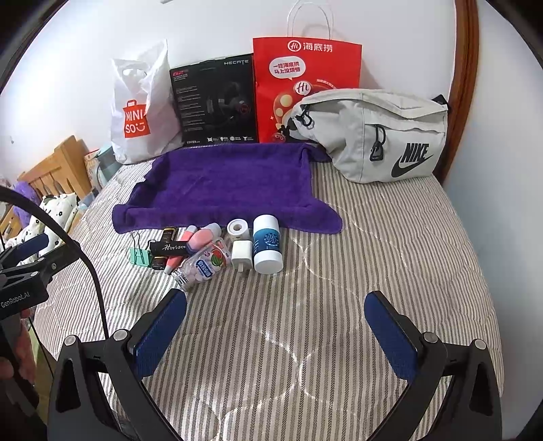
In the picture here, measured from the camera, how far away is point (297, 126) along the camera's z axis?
398mm

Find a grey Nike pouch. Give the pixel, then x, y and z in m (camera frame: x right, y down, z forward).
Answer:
(377, 136), at (0.177, -0.164, 0.304)

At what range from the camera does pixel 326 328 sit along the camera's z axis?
8.45 inches

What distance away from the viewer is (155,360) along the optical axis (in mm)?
67

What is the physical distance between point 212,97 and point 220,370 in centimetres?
53.0

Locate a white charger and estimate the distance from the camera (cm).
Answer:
[242, 254], 25.8 cm

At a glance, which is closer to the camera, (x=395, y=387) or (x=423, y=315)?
(x=395, y=387)

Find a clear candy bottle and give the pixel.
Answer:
(204, 265)

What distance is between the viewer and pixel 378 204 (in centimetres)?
34.8

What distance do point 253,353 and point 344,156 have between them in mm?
352

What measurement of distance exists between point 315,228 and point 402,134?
259 millimetres

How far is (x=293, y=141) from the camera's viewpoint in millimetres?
464

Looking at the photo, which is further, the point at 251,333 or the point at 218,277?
the point at 218,277

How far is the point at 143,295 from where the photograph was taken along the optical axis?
0.243 m

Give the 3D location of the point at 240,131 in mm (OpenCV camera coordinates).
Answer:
(-88, -250, 479)

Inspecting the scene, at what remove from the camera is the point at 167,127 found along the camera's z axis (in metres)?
0.450

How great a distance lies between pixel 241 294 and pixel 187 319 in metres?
0.077

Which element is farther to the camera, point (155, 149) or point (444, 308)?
point (155, 149)

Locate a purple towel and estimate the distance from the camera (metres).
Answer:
[224,187], 0.380 metres

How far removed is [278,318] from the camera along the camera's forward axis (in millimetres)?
226

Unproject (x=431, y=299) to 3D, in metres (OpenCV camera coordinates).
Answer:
(0.220, 0.097, 0.222)

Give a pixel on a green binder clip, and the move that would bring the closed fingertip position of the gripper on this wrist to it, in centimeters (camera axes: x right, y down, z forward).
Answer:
[140, 255], offset (-21.0, 0.2, 14.3)

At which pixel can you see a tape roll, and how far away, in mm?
(238, 229), 290 mm
